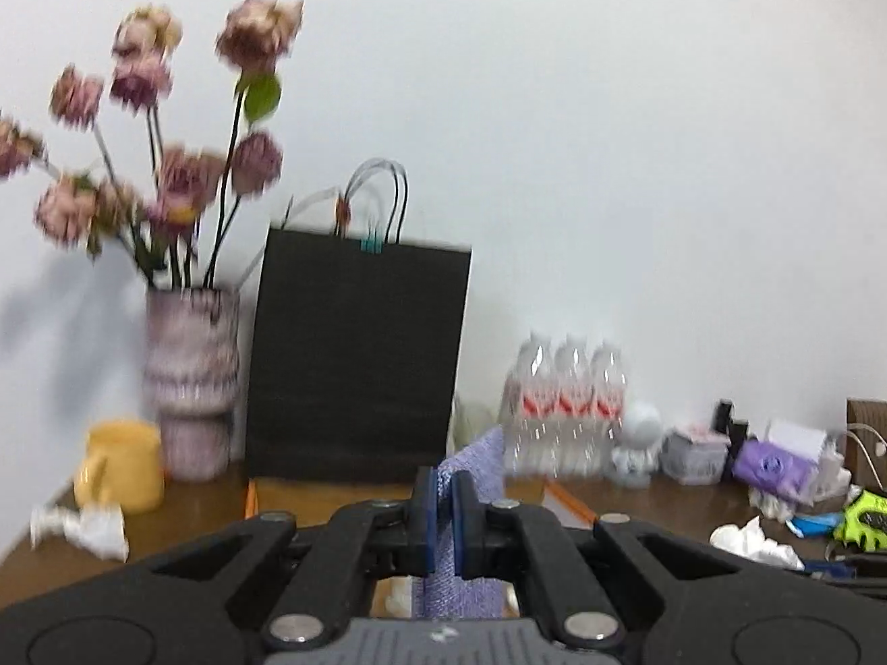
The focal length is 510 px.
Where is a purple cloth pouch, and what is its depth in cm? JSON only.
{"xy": [764, 466], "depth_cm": 69.0}
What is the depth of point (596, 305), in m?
0.793
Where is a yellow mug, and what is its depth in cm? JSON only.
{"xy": [119, 472], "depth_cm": 45.9}
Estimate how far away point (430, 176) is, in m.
0.697
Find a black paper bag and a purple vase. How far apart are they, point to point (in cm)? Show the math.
Black paper bag: at (355, 335), depth ≈ 60.6 cm
Purple vase: at (191, 365), depth ≈ 54.9 cm
Difference across the image ≈ 19.8 cm
Depth difference = 60.6 − 54.9 = 5.7 cm
Total distance = √(difference across the image² + depth difference²) = √(19.8² + 5.7²) = 20.6 cm
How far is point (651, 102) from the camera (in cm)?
74.9
